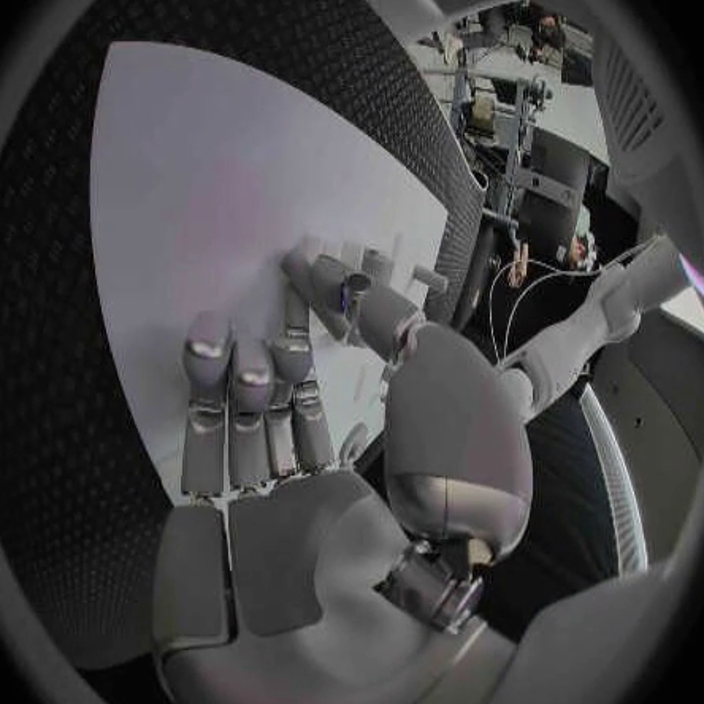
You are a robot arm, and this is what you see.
farther object (the point at (202, 246) | the point at (411, 167)) ... The point at (411, 167)
more distant of the point at (330, 210) / the point at (363, 420) ... The point at (363, 420)
the point at (376, 165) depth estimate ... 14.0 cm
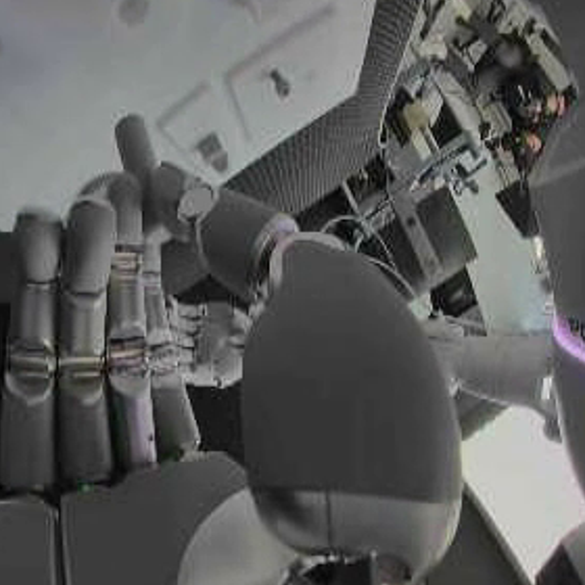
farther object (the point at (53, 59) | the point at (38, 124)) ... The point at (38, 124)
more distant of the point at (59, 124) / the point at (337, 42) ... The point at (337, 42)
the point at (161, 78) depth estimate ... 16.4 cm
